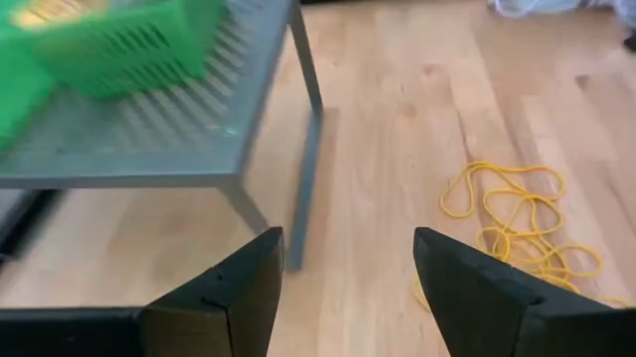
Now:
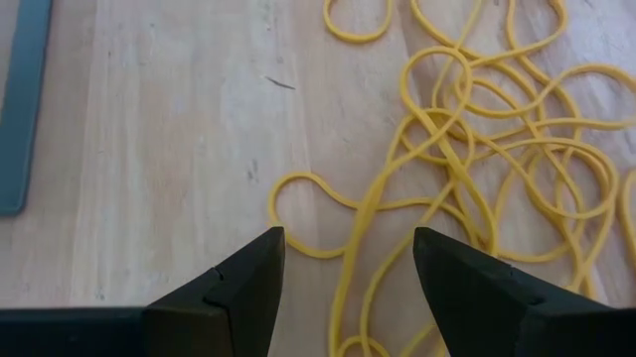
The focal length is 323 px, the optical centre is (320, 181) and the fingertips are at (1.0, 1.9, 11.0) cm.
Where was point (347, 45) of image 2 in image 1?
[451, 218]
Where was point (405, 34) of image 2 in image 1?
[480, 217]
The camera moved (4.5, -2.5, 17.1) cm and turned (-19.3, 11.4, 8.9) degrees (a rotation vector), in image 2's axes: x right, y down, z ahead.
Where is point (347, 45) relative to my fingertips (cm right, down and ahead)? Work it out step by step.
Same point in image 1: (451, 218)
Lens distortion: small
Corrected for the turn = (451, 218) rotated by (19.3, -11.4, -8.9) degrees = (379, 93)
Disparity in y = 93 - 45 = 48 px
Pixels from centre = 93 - 181 = -88 px
Depth = (focal length * move down - pixels from centre * move ahead) / disparity = (323 * (-2.5) - (-88) * 17.1) / 48 = (-807.5 - (-1504.8)) / 48 = 697.3 / 48 = 14.5 cm
Right of the camera = (x - centre x) * depth / focal length = (347 - 320) * 14.5 / 323 = 1.2 cm
Down from the camera = (y - centre y) * depth / focal length = (45 - 181) * 14.5 / 323 = -6.1 cm
From the fingertips = (right, down, depth) - fingertips = (1.2, -6.1, 14.5) - (1.0, 1.9, 11.0) = (0.2, -8.0, 3.5) cm
Would closing now pinch that exact spot? no
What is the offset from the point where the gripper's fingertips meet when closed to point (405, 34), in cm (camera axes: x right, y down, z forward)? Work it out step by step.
Same point in image 1: (480, 217)
Lens distortion: small
Corrected for the turn = (480, 217) rotated by (19.3, -11.4, -8.9) degrees = (405, 89)
Disparity in y = 89 - 34 = 55 px
Pixels from centre = 89 - 181 = -92 px
Depth = (focal length * move down - pixels from centre * move ahead) / disparity = (323 * (-2.5) - (-92) * 17.1) / 55 = (-807.5 - (-1573.2)) / 55 = 765.7 / 55 = 13.9 cm
Right of the camera = (x - centre x) * depth / focal length = (405 - 320) * 13.9 / 323 = 3.7 cm
Down from the camera = (y - centre y) * depth / focal length = (34 - 181) * 13.9 / 323 = -6.3 cm
From the fingertips = (right, down, depth) - fingertips = (3.7, -6.3, 13.9) - (1.0, 1.9, 11.0) = (2.7, -8.2, 2.9) cm
Would closing now pinch that exact spot? no
